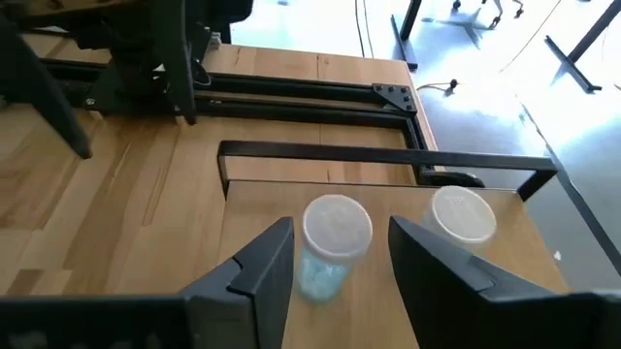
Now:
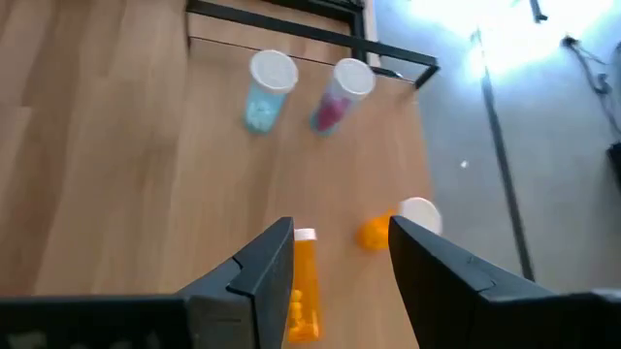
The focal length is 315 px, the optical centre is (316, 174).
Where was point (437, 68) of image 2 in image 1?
[554, 172]
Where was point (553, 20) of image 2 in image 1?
[606, 88]
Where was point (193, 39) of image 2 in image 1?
[231, 182]
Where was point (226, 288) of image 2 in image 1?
on the gripper
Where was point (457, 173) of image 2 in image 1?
[551, 266]
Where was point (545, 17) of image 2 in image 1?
[599, 88]
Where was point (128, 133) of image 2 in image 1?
[167, 288]
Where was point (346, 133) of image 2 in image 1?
hidden
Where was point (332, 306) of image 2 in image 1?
out of view
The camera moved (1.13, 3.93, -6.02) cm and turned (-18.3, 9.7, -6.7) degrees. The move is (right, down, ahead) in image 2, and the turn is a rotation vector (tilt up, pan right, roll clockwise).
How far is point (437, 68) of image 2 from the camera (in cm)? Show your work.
Match in image 1: (554, 172)
Lens distortion: small
Corrected for the turn = (554, 172) rotated by (18.3, -9.7, 6.7) degrees = (490, 97)
Disparity in x = 490 - 437 = 53 px
Pixels from centre = 490 - 316 = 174 px
Depth = (focal length · move right - pixels from centre · move ahead) / disparity = (315 · 1.13 - 174 · (-6.02)) / 53 = (355.95 - (-1047.48)) / 53 = 1403.43 / 53 = 26.5 cm
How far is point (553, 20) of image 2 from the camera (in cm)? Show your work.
Match in image 1: (606, 88)
Lens distortion: small
Corrected for the turn = (606, 88) rotated by (18.3, -9.7, 6.7) degrees = (560, 20)
Disparity in x = 560 - 553 = 7 px, too small to triangulate
Estimated depth ≈ 237.6 cm
